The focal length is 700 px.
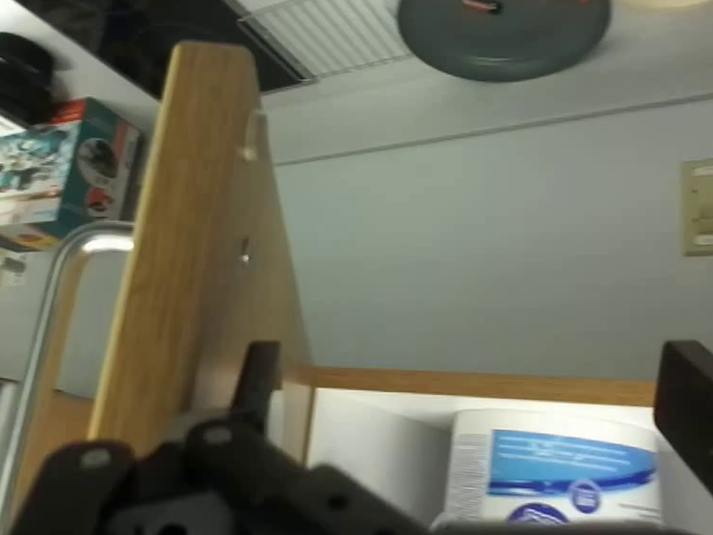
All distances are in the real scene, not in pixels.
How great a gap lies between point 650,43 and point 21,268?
1.238 meters

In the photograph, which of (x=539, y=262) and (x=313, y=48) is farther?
(x=313, y=48)

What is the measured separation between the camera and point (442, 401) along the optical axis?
51.2 centimetres

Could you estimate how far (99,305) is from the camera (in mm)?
1295

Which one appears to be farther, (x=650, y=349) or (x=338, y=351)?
(x=338, y=351)

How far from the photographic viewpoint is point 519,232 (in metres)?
0.930

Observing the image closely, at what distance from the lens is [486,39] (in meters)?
0.909

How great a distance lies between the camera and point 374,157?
3.565 feet

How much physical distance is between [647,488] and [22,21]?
3.436ft

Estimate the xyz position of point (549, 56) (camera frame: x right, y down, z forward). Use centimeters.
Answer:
(25.0, -27.4, 92.5)

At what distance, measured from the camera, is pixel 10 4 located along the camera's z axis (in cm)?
100.6

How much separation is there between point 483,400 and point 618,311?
411 mm

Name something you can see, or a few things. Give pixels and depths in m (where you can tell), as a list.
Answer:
- white tub (554, 468): 0.446 m
- open cabinet door (201, 221)
- grey pan (506, 40): 0.911 m
- metal handle (44, 335)

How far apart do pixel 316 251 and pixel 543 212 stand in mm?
349

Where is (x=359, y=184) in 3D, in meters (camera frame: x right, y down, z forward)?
(0.004, -0.128, 1.085)

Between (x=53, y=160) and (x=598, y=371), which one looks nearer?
(x=598, y=371)

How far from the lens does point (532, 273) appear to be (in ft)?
2.961

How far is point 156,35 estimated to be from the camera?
1030mm
